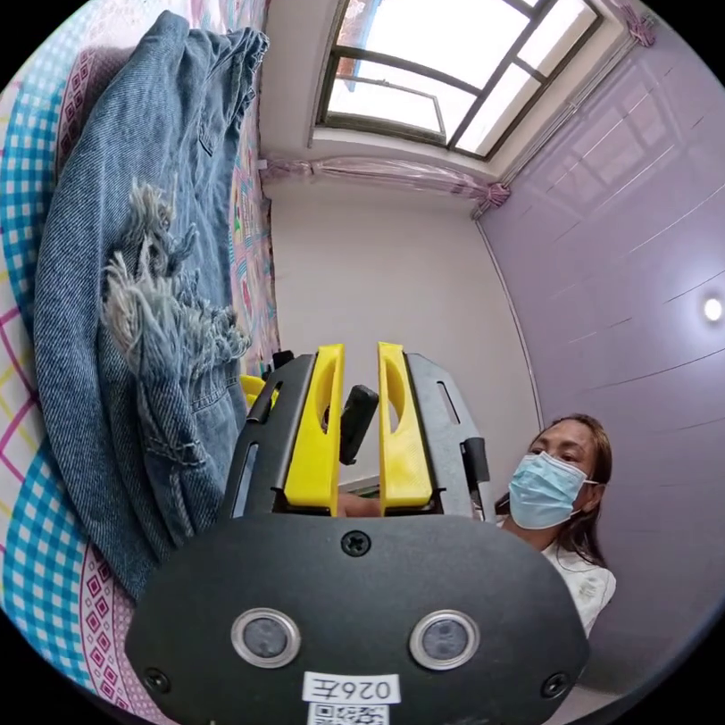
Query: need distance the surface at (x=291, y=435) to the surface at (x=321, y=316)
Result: around 1.74 m
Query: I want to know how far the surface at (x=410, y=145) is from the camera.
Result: around 1.53 m
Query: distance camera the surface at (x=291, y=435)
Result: around 0.08 m
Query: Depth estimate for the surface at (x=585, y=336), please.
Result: around 1.58 m
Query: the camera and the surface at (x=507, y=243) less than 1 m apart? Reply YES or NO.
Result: NO
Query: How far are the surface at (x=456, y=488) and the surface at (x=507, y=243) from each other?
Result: around 2.81 m
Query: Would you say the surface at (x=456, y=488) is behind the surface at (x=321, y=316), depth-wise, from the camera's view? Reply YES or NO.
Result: NO
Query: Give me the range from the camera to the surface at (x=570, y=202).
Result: around 1.37 m
